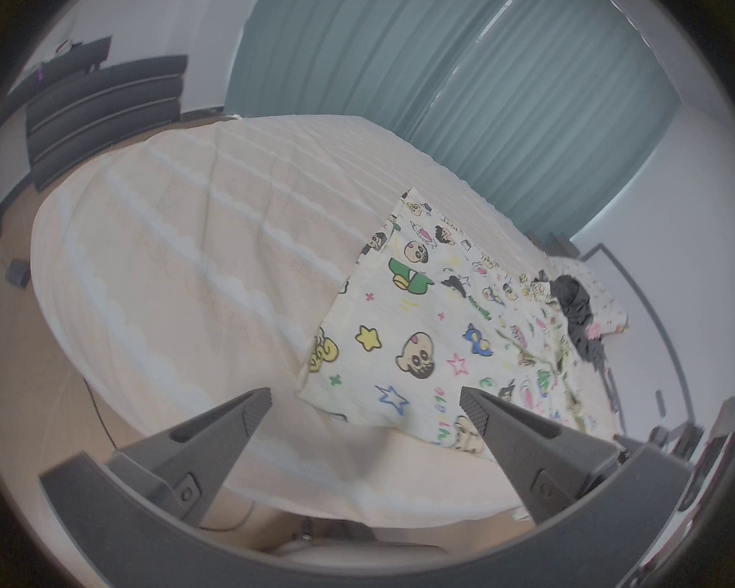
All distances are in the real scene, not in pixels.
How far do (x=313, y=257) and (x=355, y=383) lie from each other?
0.119 m

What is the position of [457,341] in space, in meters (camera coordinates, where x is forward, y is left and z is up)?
(0.202, -0.094, -0.050)

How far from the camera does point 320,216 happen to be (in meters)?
0.231

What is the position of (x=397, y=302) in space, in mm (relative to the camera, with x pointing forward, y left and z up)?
(200, -29, -8)

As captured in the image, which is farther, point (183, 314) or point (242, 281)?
point (242, 281)

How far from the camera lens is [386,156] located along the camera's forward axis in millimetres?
574

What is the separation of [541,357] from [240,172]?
1.771ft

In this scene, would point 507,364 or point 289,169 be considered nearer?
point 507,364

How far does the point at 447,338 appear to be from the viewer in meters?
0.199

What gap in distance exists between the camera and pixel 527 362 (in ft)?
0.821

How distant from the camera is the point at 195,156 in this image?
19.0 centimetres

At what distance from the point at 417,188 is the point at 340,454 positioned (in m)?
0.563

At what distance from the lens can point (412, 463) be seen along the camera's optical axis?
11.6 cm

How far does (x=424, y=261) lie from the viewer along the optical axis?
27.5cm

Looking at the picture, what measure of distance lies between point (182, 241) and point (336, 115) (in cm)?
100.7

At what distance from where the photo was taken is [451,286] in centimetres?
25.0

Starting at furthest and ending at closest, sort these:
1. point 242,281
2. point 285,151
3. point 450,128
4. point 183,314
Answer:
point 450,128, point 285,151, point 242,281, point 183,314

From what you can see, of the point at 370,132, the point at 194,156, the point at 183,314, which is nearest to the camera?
the point at 183,314

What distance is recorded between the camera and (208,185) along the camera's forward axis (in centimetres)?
17.4

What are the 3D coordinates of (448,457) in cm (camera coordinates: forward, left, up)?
(12.7, -6.5, -12.9)

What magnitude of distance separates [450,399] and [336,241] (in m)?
0.192

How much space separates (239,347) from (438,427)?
0.156 m

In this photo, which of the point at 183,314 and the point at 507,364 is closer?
the point at 183,314
